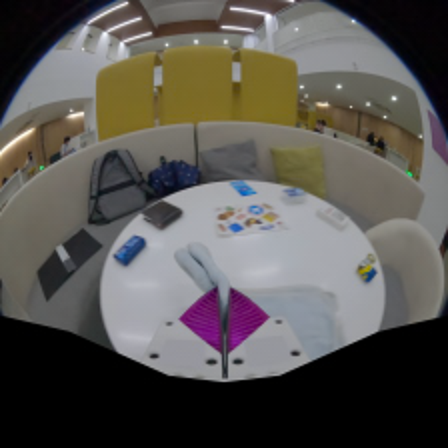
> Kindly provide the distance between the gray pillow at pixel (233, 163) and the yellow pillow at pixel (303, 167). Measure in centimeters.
Approximately 51.3 centimetres.
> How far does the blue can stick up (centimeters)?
Approximately 2.4 centimetres.
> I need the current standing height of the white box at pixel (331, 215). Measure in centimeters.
Approximately 2.5 centimetres.
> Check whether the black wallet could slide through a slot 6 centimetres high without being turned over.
Yes.
